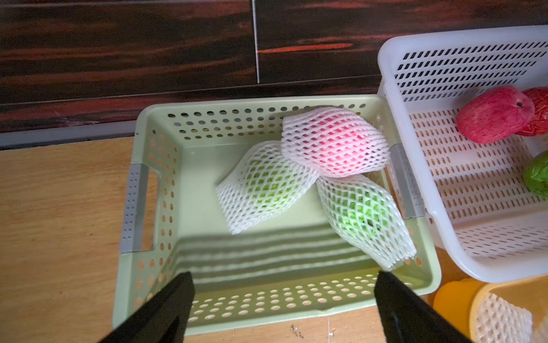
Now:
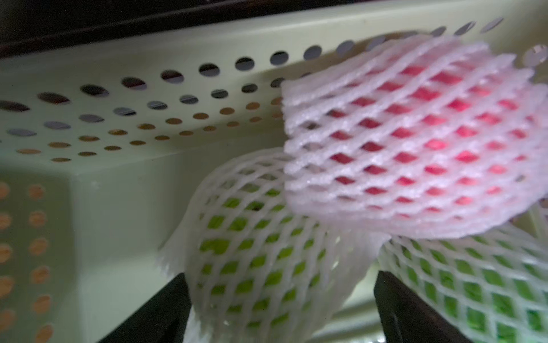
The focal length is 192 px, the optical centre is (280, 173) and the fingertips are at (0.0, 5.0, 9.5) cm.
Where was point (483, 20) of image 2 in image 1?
[358, 104]
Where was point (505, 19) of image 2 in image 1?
[366, 104]
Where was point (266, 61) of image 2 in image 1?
[279, 109]
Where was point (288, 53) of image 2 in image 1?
[287, 108]
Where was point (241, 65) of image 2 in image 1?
[271, 109]
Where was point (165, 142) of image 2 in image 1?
[231, 137]
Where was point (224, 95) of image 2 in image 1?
[262, 119]
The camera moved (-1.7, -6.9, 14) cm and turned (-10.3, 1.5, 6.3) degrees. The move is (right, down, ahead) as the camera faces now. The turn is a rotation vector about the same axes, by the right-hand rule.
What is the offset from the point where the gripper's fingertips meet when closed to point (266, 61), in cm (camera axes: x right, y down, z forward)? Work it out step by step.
Match in image 1: (279, 109)
Lens distortion: small
With the camera's turn undone = (279, 109) rotated by (10.3, -1.5, -6.3) degrees = (264, 69)
Shift in y = 69 - 61 = 8 px, too small to triangulate
Depth by eye: about 7.8 cm
Right of the camera: about -0.6 cm
Down from the camera: about -4.3 cm
Offset = (right, down, depth) - fingertips = (-0.6, -4.3, 7.8) - (0.0, 5.0, 9.5) = (-0.6, -9.3, -1.7) cm
Between the fingers? no
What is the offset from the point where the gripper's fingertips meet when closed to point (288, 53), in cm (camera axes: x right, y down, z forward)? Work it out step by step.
Match in image 1: (287, 108)
Lens distortion: small, but non-square pixels can throw off triangulation
Depth by eye: about 7.6 cm
Right of the camera: about 0.3 cm
Down from the camera: about -4.4 cm
Offset = (right, down, depth) - fingertips = (0.3, -4.4, 7.6) - (0.0, 5.0, 9.5) = (0.3, -9.4, -1.9) cm
Between the fingers? no
